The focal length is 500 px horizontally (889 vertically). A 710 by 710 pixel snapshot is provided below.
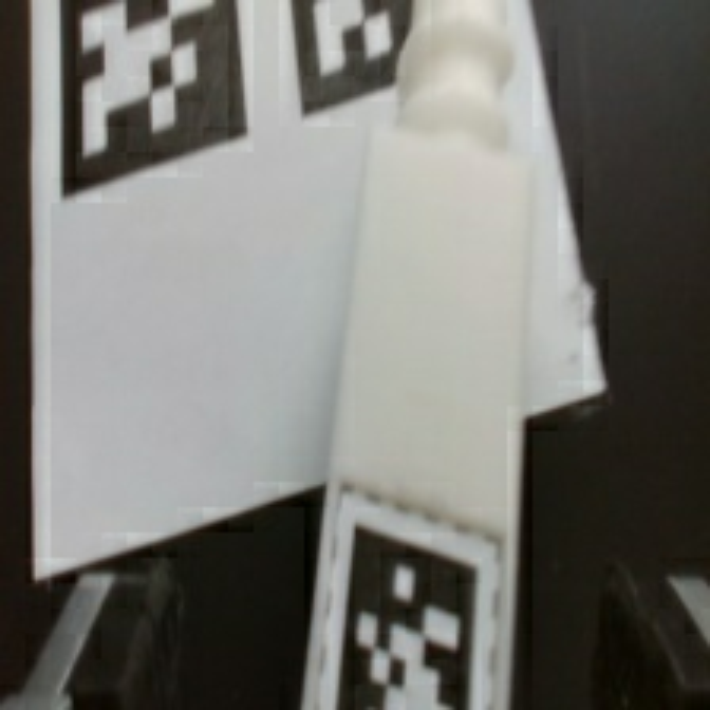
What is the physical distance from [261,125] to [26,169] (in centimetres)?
6.2

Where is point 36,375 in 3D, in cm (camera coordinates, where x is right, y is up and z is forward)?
(-7.8, -0.4, 12.2)

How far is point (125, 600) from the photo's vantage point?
0.075 metres

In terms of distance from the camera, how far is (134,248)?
12.4 cm

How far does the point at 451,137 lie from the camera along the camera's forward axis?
0.094m

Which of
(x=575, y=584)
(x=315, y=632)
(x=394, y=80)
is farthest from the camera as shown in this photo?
(x=394, y=80)

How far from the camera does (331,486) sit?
83mm

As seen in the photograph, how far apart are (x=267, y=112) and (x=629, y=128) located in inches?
3.44

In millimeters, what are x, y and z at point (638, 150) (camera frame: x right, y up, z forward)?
(65, 26, 118)

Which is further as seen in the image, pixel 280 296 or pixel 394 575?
pixel 280 296

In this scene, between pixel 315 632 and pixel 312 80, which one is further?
pixel 312 80

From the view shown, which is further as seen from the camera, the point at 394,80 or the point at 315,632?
the point at 394,80

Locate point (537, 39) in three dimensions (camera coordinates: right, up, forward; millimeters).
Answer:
(44, 43, 124)

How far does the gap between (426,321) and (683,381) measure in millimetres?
64

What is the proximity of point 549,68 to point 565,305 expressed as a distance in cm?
3.4

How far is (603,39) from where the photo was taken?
123mm

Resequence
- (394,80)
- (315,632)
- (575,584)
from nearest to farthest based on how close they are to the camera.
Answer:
(315,632), (575,584), (394,80)

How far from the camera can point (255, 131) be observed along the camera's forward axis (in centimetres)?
12.6

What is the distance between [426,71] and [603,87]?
0.163 ft

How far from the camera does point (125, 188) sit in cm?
12.7

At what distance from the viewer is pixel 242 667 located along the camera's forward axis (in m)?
0.108

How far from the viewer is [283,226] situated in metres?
0.122

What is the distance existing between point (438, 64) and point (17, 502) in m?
0.111
